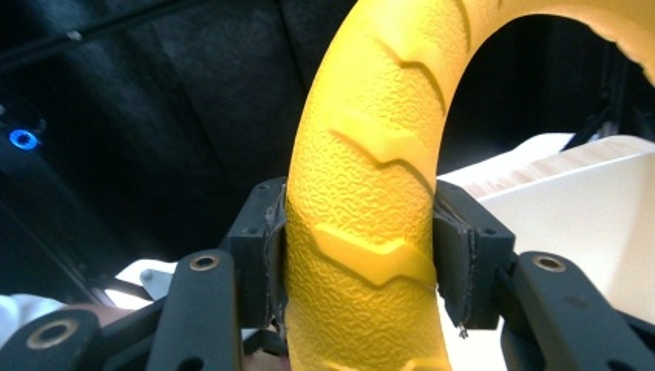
please estimate depth for the tread at (x=363, y=255)
Spell it out.

eight centimetres

What's the depth to the point at (x=101, y=241)? Spell it out.

one hundred thirty centimetres

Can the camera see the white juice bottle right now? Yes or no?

no

